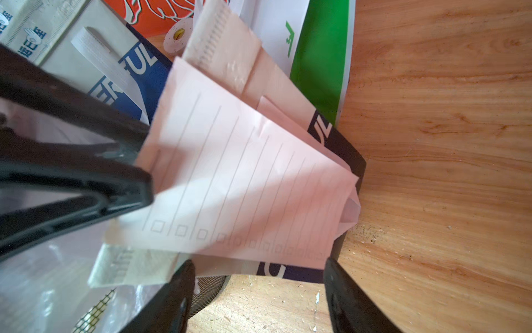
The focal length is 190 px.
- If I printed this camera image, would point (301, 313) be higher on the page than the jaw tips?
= No
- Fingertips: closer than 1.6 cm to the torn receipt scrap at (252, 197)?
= No
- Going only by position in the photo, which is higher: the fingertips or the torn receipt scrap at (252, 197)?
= The torn receipt scrap at (252, 197)
